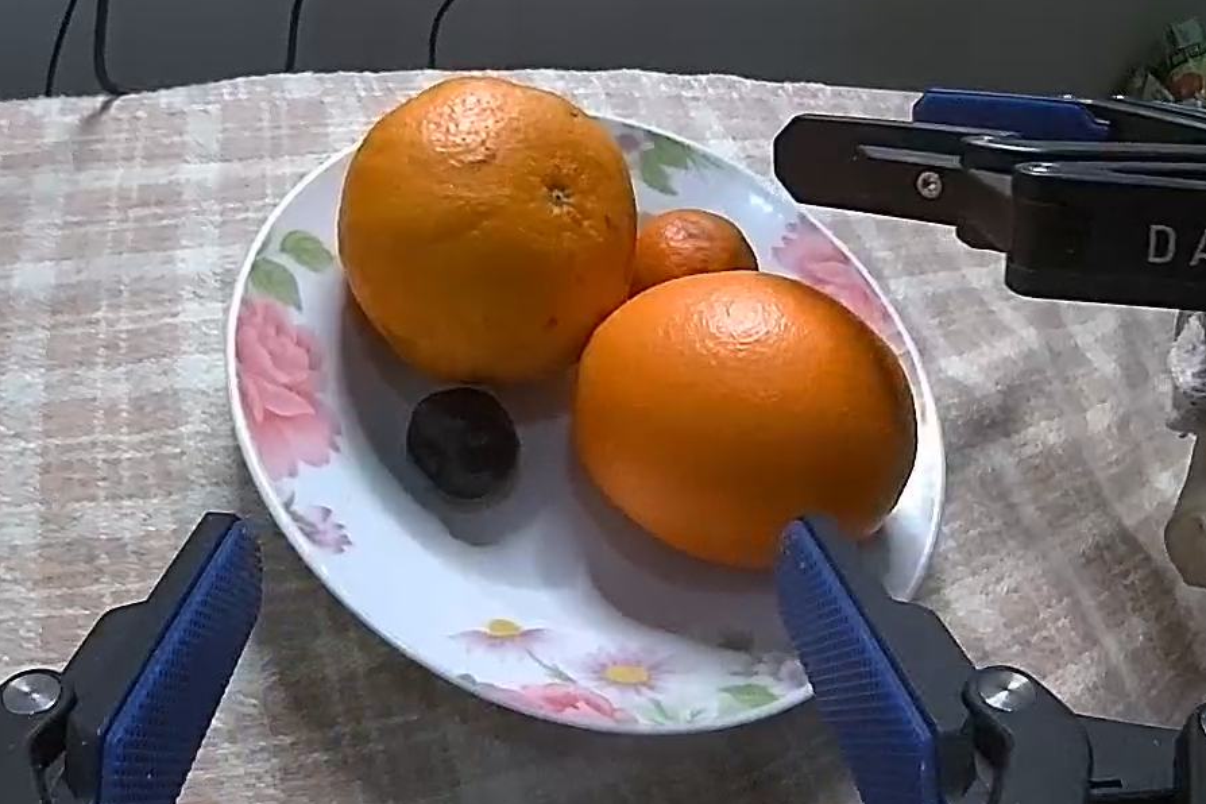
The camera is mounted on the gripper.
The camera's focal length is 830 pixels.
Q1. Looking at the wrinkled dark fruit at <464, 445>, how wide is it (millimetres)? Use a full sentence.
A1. The real-world width of the wrinkled dark fruit at <464, 445> is close to 26 millimetres.

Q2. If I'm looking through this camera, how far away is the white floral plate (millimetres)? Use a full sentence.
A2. The white floral plate has a depth from the camera of 167 millimetres.

